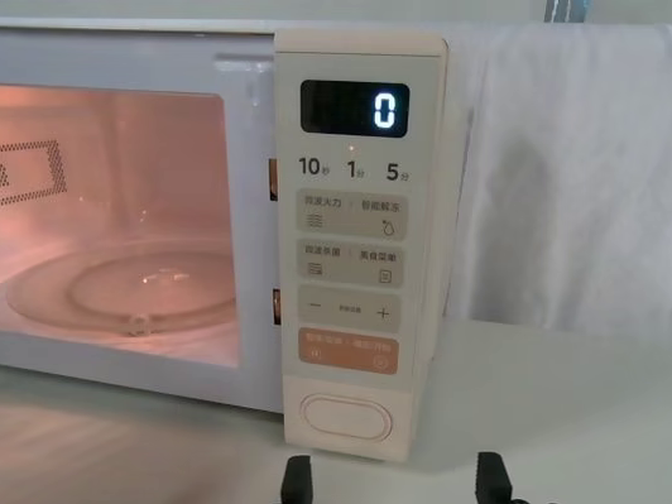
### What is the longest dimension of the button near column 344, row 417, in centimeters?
5.8 centimeters

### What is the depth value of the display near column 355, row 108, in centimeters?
23.4 centimeters

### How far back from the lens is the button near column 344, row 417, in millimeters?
305 millimeters

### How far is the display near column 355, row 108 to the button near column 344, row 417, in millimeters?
177 millimeters

